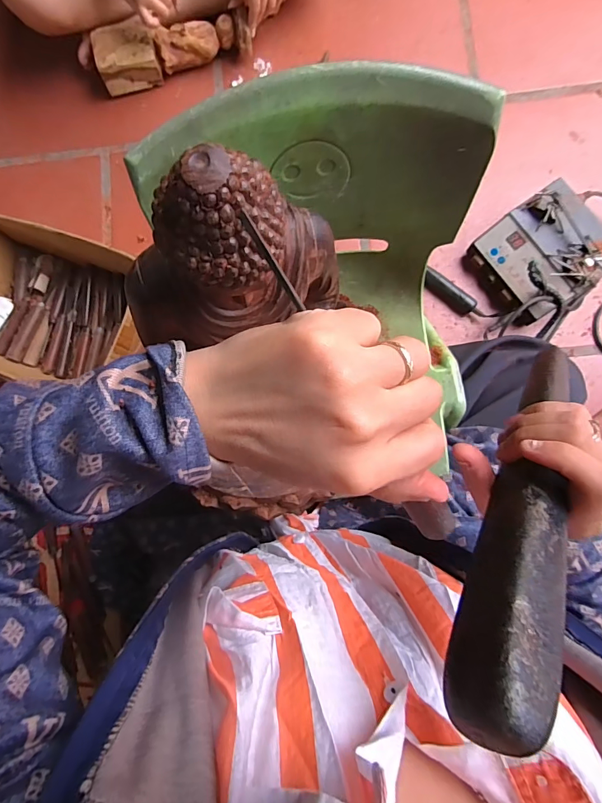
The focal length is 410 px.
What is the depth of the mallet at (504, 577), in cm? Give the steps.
Endpoints: (545, 347), (506, 755)
True size ~ 23.9 cm
Size in the image = sqrt((545 - 506)**2 + (755 - 347)**2) = 410 px
Depth = focal length * true size / size in the image = 410 * 23.9 / 410 = 23.9 cm
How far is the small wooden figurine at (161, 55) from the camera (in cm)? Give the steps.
Endpoints: (95, 67), (232, 26)
True size ~ 27.8 cm
Size in the image = sqrt((232 - 95)**2 + (67 - 26)**2) = 143 px
Depth = focal length * true size / size in the image = 410 * 27.8 / 143 = 79.7 cm
